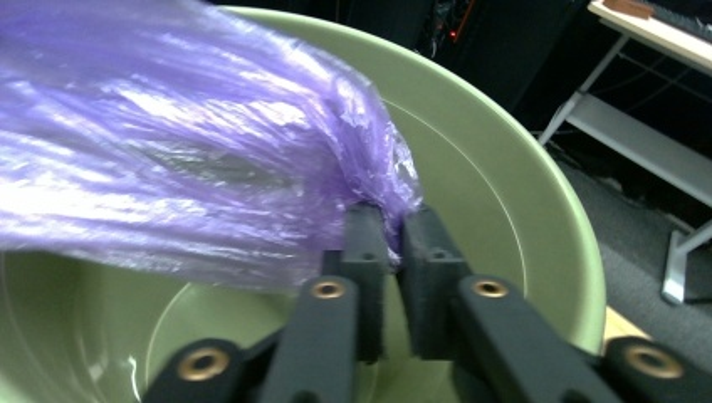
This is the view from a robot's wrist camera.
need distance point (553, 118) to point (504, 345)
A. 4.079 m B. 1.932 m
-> B
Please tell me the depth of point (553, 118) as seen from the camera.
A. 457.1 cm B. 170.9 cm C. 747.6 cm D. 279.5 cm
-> B
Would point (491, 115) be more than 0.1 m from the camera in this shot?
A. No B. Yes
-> B
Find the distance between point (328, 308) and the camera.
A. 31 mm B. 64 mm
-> B
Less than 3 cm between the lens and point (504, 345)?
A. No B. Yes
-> A
